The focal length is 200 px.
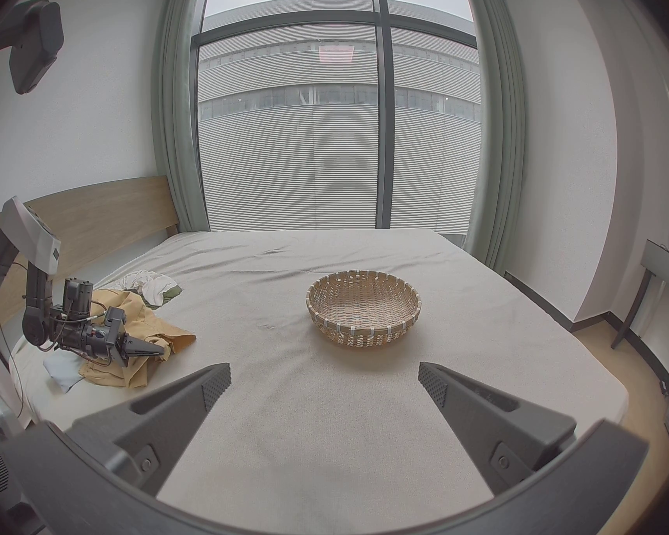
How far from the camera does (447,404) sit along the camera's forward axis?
0.235 ft

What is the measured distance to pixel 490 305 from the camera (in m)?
0.544

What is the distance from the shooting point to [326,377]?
0.357 metres

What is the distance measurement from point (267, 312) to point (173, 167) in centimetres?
142.1

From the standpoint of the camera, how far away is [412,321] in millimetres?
388

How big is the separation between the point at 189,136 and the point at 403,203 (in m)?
1.608

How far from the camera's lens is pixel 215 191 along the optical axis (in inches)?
54.12

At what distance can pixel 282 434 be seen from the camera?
25.5 cm

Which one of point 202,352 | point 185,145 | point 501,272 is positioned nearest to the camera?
point 202,352

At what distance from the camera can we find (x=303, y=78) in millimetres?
1084

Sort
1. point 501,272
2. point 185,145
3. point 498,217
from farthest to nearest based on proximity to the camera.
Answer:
point 501,272 > point 498,217 > point 185,145

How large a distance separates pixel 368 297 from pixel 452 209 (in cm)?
120.5

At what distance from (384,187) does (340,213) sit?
1.240 feet

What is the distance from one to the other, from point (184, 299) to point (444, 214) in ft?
5.372

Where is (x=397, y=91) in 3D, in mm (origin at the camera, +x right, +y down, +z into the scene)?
(435, -1169, 1056)

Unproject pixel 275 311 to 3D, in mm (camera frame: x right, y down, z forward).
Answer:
(-166, 124, 549)

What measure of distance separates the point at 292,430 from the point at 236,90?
1.883 metres

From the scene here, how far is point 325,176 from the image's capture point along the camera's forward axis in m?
1.387

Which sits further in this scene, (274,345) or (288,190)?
(288,190)

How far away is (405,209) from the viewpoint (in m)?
1.384

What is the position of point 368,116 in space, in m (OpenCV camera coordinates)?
(0.252, -1.066, 1.223)

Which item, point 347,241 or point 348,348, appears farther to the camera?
point 347,241

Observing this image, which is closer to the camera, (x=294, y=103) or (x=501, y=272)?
(x=294, y=103)
